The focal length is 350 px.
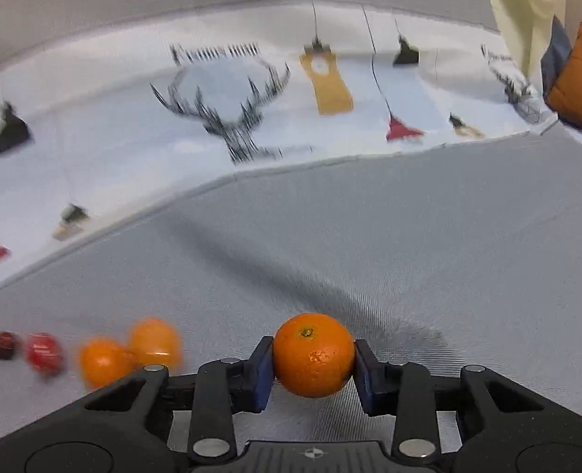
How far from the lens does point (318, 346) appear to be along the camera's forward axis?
4.71 inches

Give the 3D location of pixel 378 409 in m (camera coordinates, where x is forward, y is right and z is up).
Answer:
(0.090, 0.025, -0.050)

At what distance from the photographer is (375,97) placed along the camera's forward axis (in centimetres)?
51.6

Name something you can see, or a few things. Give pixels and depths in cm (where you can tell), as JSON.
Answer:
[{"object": "jujube", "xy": [2, 345]}, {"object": "red fruit", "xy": [44, 351], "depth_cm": 18.1}]

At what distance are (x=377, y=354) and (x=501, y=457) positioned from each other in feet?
0.460

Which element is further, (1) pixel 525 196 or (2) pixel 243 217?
(1) pixel 525 196

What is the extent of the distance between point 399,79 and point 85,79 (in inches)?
18.77

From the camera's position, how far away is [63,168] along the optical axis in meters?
0.365

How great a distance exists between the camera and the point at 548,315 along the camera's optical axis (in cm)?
19.6

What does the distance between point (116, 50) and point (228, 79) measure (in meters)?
0.160

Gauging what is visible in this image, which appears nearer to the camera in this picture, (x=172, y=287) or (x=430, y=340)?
(x=430, y=340)

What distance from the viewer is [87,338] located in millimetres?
211

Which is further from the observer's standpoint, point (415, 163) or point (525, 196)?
point (415, 163)

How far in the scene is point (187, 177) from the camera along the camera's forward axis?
15.60 inches

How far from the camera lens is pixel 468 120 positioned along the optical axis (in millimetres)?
565

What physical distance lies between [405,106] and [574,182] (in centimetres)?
30.1

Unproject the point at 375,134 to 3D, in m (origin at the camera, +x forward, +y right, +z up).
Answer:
(0.503, 0.124, 0.156)

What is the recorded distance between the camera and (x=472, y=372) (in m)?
0.081
